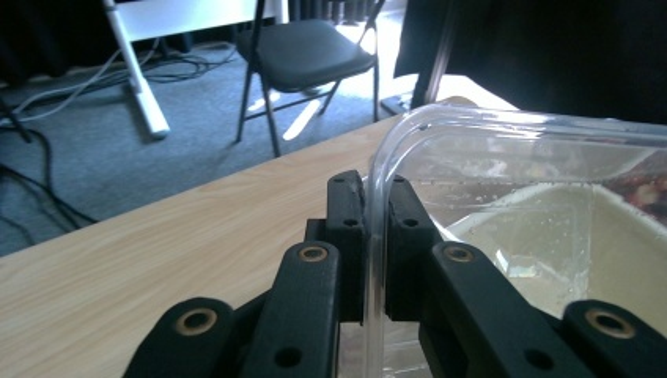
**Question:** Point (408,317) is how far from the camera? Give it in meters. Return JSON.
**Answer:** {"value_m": 0.084}

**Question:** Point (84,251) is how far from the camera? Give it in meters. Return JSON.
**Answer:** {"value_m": 0.351}

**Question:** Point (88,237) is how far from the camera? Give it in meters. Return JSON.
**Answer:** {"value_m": 0.363}

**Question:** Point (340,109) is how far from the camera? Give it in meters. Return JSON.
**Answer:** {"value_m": 1.612}

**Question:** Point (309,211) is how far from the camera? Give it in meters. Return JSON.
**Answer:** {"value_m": 0.405}

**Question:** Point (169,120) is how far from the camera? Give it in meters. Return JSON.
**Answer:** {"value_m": 1.492}

